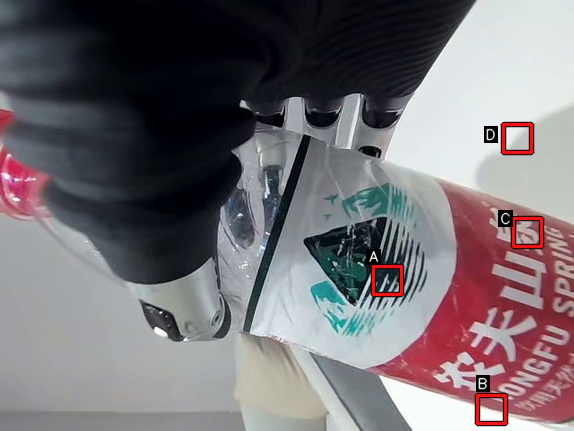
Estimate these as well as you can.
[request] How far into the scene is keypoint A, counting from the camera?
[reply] about 3.3 inches
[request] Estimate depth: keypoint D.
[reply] about 6.7 inches
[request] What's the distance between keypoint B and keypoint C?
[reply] about 2.5 inches
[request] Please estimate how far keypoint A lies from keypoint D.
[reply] about 6.4 inches
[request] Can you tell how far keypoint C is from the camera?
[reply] about 3.7 inches
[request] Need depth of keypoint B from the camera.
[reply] about 3.8 inches
